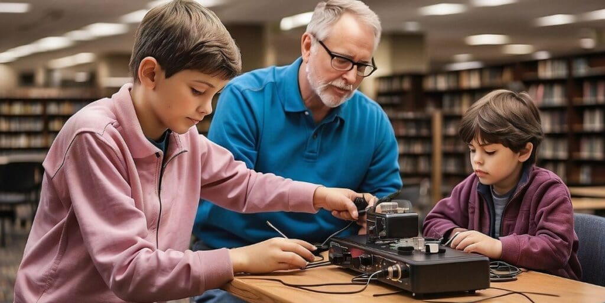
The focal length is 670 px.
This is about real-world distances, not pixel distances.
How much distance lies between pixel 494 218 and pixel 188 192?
0.82m

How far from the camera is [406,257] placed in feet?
4.26

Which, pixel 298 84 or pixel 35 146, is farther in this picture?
pixel 35 146

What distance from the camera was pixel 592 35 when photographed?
46.5 ft

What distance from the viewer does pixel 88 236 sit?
128 centimetres

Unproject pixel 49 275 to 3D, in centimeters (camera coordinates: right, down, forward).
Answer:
(-52, 25, 136)

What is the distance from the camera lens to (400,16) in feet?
37.9

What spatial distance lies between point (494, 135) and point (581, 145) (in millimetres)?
8069

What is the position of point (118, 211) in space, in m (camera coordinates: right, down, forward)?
(-0.36, 0.12, 1.30)

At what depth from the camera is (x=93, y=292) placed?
4.51ft

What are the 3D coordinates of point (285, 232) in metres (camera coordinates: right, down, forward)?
(-0.05, 0.24, 1.93)

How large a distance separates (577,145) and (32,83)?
18472mm

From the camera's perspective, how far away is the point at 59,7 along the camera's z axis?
10.8 metres

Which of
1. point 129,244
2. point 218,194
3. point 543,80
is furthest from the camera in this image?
point 543,80

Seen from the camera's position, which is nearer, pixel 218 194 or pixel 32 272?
pixel 32 272

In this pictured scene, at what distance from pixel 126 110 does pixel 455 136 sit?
980 centimetres

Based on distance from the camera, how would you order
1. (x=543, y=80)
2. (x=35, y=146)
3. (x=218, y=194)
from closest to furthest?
(x=218, y=194) → (x=543, y=80) → (x=35, y=146)

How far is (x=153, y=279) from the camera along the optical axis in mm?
1271

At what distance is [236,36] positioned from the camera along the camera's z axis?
41.2 ft

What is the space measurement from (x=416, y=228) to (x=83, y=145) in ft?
2.36

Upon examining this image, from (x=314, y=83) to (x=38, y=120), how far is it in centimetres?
1256

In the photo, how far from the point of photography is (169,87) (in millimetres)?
1391
